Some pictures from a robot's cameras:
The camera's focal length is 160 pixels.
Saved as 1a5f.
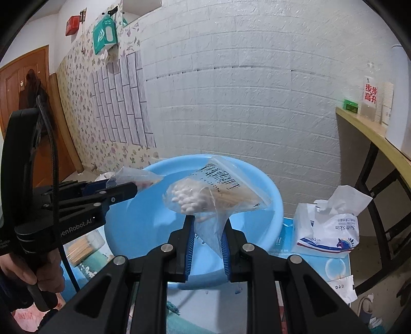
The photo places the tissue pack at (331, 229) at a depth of 18.6 cm.
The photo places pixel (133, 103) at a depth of 77.9 cm.
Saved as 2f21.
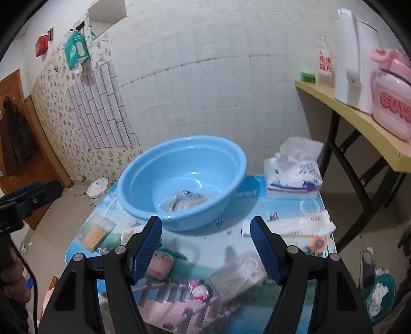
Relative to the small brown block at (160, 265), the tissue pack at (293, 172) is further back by 8.5 cm.
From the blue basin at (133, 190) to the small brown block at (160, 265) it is 16.5 cm.
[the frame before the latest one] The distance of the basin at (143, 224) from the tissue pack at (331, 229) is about 32.0 cm.
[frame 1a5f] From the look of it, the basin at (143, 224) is 25.0 cm from the camera.
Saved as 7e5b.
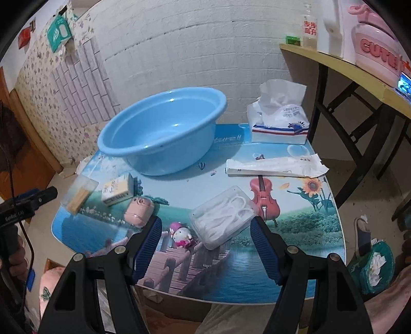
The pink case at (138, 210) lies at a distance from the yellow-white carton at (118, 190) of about 7.2 cm.
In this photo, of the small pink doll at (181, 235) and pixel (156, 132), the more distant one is pixel (156, 132).
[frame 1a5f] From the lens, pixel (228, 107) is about 59.7 cm away.
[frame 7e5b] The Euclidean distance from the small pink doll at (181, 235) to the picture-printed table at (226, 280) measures 7.6 cm.
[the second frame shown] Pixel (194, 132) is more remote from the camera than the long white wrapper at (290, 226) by 55.9 cm.
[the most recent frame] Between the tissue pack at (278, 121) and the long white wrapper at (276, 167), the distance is 10.6 cm.
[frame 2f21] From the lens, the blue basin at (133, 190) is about 30.4 cm away.
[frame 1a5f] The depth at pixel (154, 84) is 65.9 cm.
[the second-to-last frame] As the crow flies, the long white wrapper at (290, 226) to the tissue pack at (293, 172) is 11.6 cm.
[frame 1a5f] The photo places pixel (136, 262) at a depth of 6.7 cm.
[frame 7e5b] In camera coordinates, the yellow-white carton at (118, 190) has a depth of 24.1 cm.
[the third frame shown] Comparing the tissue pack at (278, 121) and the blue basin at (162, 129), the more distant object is the blue basin.
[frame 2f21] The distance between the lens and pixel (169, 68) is 58.6 cm.
